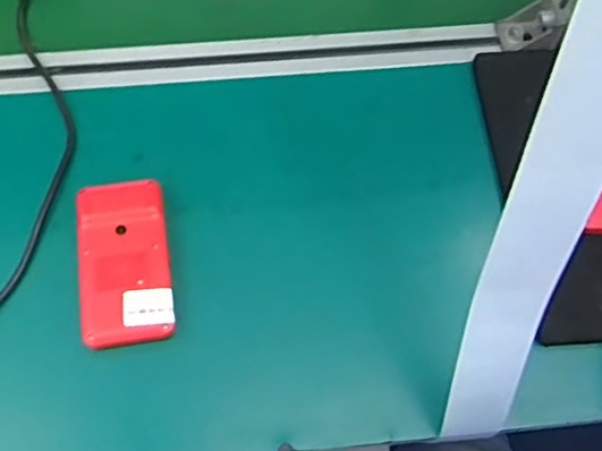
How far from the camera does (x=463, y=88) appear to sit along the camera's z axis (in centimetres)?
54.9

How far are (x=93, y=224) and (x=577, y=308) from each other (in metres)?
0.351

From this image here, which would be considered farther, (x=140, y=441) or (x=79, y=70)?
(x=79, y=70)

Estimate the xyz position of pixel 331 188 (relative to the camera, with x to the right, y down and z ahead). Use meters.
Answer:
(0.025, -0.030, 0.520)

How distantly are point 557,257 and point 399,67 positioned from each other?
0.921 feet

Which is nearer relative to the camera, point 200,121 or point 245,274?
point 245,274

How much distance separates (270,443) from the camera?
42.3 centimetres

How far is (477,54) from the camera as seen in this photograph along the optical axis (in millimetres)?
560

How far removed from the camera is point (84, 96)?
0.522 m

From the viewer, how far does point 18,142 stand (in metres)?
0.507

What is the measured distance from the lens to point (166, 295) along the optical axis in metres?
0.445

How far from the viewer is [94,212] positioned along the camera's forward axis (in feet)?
1.517

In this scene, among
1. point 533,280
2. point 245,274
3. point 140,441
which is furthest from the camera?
point 245,274

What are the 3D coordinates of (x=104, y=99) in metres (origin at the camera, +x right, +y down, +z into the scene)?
(-0.162, -0.104, 0.524)

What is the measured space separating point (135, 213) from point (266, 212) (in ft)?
0.329

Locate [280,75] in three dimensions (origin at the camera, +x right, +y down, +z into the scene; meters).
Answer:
(-0.018, -0.131, 0.559)

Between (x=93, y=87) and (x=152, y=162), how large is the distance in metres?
0.088

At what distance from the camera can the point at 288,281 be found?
0.476m

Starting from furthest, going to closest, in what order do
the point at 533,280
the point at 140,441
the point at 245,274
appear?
the point at 245,274, the point at 140,441, the point at 533,280

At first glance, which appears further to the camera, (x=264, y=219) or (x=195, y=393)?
(x=264, y=219)

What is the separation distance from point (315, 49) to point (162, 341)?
0.284 m

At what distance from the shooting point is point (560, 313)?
0.463m

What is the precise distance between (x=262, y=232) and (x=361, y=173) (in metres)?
0.099
